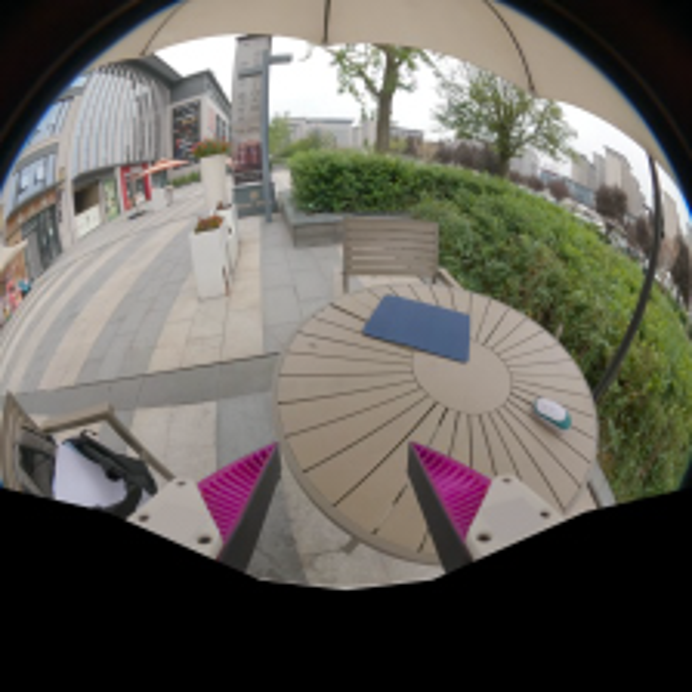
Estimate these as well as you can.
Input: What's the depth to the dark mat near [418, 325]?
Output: 0.666m
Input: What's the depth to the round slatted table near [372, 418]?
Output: 0.454m
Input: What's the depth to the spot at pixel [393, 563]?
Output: 0.814m
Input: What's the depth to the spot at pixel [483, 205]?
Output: 2.609m
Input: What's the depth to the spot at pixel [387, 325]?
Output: 0.661m
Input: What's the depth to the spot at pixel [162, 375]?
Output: 1.496m
